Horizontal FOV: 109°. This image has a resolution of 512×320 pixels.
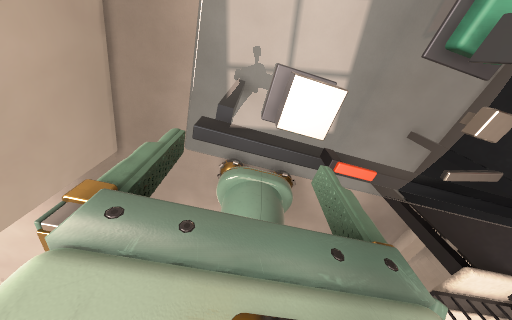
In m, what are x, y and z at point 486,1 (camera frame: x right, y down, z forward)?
(0.326, -0.224, 0.262)

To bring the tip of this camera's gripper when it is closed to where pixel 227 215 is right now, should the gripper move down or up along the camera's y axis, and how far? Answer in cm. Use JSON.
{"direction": "down", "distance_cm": 2.0}

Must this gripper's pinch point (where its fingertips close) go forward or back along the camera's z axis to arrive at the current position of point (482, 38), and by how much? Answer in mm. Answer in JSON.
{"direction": "forward", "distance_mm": 125}

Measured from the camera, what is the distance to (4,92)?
58.4 centimetres

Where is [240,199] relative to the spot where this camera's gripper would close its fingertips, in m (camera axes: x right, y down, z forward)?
(-0.075, 0.198, 0.770)

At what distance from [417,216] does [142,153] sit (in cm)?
134.9

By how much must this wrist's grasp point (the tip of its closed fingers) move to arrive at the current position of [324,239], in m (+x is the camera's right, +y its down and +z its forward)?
(0.027, 0.030, -0.086)

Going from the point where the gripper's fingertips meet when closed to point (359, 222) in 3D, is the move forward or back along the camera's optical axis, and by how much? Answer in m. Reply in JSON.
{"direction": "back", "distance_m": 0.051}

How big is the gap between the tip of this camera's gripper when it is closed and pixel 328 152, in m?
0.281

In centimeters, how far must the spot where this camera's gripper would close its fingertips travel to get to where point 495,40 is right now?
38.0

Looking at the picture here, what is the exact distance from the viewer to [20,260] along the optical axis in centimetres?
185.5

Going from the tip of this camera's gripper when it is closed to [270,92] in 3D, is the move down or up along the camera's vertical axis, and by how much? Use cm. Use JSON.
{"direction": "up", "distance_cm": 11.9}

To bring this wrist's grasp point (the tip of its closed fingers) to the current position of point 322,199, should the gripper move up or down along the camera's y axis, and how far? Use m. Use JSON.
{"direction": "down", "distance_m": 0.031}

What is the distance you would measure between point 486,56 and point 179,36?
1.070 metres

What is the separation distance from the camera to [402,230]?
160.8 cm

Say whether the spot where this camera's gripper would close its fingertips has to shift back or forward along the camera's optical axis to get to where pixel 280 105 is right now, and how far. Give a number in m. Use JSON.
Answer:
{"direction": "forward", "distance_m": 0.175}

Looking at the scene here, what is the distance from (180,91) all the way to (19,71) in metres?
0.569

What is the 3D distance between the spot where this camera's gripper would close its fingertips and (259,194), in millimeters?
813

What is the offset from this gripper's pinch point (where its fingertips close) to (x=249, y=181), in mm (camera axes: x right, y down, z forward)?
(-34, 121, 877)

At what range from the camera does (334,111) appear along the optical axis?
11.91 inches
